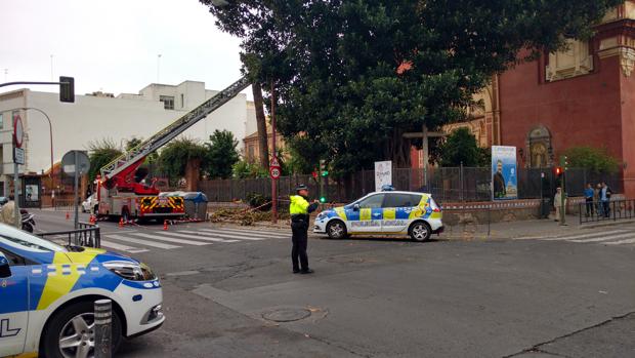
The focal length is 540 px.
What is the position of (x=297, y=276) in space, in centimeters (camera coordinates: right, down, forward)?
(-38, 183, 1009)

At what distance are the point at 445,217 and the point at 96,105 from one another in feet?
191

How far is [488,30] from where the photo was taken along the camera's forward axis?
22141mm

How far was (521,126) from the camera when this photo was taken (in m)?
35.9

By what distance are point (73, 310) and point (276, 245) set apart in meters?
10.4

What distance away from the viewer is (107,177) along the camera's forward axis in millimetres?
28609

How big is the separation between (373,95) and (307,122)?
3850 mm

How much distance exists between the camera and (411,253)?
42.8ft

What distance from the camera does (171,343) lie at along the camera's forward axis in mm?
5980

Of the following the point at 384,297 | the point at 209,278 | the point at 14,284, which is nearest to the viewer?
the point at 14,284

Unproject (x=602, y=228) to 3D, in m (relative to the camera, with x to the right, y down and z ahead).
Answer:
(10.98, 1.89, 20.66)

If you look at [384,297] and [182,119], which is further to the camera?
[182,119]

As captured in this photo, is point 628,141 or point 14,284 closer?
point 14,284

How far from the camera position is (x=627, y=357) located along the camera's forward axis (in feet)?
17.0

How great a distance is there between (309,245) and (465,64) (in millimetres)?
12104

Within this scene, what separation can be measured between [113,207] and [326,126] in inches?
486

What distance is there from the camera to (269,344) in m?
5.83

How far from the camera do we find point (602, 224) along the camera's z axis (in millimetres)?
21734

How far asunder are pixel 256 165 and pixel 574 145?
20.1 meters

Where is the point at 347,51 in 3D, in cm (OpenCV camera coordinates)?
(126, -529, 2236)

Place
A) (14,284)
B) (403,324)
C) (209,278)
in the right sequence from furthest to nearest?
(209,278) > (403,324) > (14,284)

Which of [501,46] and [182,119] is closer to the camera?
[501,46]

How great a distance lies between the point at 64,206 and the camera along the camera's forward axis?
55.3m
